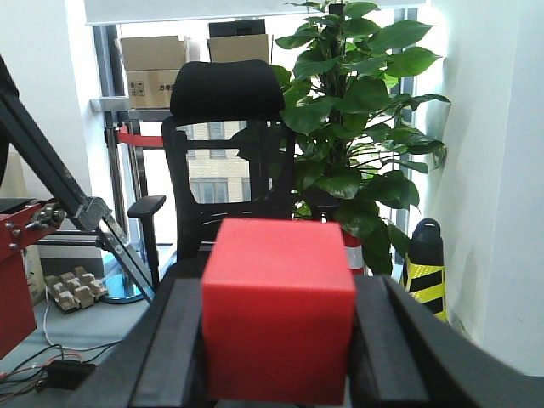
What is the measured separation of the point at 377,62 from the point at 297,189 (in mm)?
568

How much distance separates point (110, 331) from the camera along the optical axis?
195.8 centimetres

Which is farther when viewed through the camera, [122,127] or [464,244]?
[122,127]

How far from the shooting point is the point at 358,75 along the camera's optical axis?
168.2 cm

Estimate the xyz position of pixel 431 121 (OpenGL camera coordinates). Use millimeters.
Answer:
(717, 307, -1908)

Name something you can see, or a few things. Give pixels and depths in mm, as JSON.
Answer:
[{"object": "magnetic block", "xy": [280, 317], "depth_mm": 83}]

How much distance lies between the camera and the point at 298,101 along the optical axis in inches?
64.89

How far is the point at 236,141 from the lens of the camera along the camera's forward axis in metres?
1.60

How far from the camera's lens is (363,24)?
1641mm

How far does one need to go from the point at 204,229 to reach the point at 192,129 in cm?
37.9

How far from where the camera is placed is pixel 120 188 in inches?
87.07

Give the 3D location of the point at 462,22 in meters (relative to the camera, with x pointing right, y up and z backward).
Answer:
(0.694, 0.612, -1.547)

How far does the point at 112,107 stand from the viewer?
92.02 inches

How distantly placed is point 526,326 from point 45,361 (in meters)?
1.80

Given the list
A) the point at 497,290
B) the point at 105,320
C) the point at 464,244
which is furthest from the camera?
the point at 105,320

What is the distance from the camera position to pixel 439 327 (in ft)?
0.29

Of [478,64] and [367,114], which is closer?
[478,64]

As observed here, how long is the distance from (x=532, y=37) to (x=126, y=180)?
190.9 centimetres
